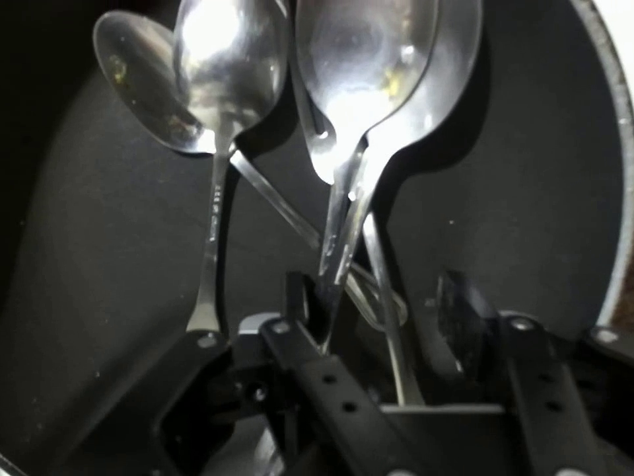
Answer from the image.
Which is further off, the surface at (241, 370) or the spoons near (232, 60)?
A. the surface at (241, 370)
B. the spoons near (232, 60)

B. the spoons near (232, 60)

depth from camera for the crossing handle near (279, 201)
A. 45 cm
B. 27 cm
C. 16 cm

C. 16 cm

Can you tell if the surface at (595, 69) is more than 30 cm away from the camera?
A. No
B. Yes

A. No

